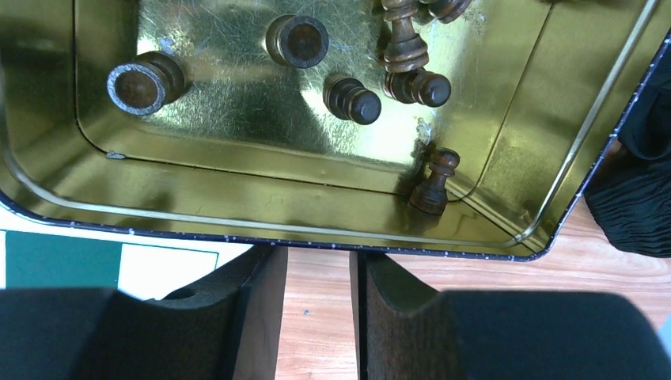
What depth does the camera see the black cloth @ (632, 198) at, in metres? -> About 0.173 metres from the camera.
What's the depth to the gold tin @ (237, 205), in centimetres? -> That's 10.8 centimetres.
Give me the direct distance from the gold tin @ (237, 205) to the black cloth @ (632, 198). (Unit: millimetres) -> approx 196 millimetres
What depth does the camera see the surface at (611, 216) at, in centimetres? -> Maybe 18.4 centimetres.
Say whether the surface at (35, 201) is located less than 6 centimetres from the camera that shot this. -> nope
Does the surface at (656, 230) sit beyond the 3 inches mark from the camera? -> yep
